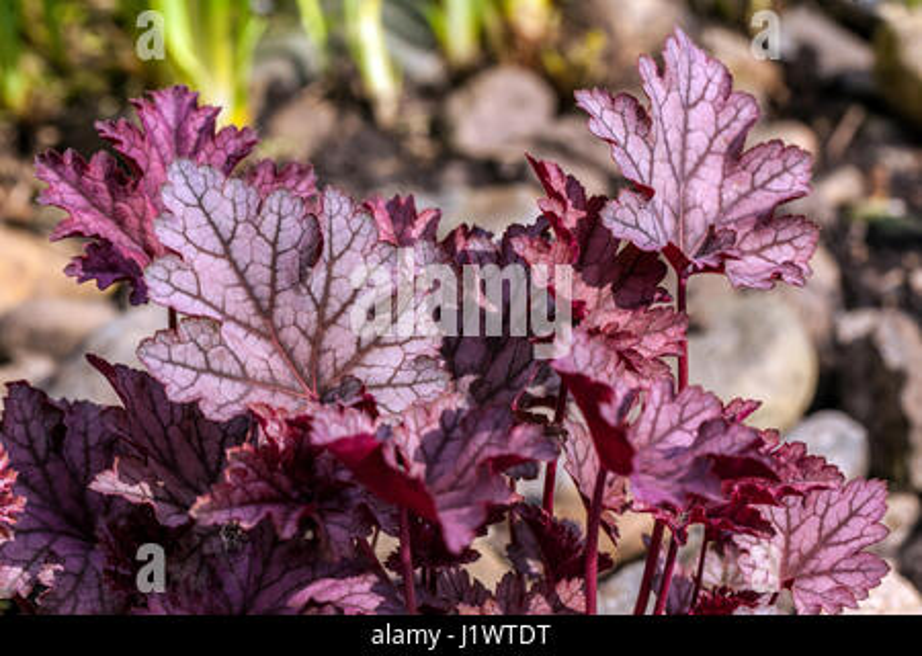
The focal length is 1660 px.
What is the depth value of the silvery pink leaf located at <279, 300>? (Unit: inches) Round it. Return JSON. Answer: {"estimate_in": 21}
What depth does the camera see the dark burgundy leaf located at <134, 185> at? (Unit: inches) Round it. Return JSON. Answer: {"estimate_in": 23}
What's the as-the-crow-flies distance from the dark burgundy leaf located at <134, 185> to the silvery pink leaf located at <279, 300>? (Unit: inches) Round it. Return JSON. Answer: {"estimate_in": 4}
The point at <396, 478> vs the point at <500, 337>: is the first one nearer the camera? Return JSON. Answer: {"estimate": true}
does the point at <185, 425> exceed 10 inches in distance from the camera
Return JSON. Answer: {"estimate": true}
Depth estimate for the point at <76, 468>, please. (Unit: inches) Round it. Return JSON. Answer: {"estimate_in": 22}
